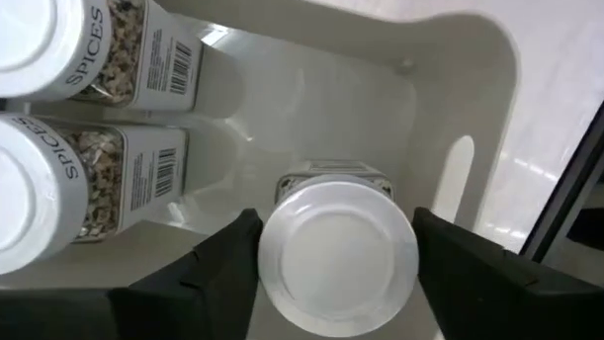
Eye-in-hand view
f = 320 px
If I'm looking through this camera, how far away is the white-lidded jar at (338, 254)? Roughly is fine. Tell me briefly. Looking through the camera, the white-lidded jar at (338, 254) is about 9 cm away.
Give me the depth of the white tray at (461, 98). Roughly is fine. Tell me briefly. The white tray at (461, 98) lies at roughly 14 cm from the camera.
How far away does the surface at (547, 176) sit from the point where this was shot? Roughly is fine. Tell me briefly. The surface at (547, 176) is at a depth of 20 cm.
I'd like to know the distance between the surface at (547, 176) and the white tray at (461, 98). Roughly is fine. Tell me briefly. The Euclidean distance from the surface at (547, 176) to the white tray at (461, 98) measures 11 cm.
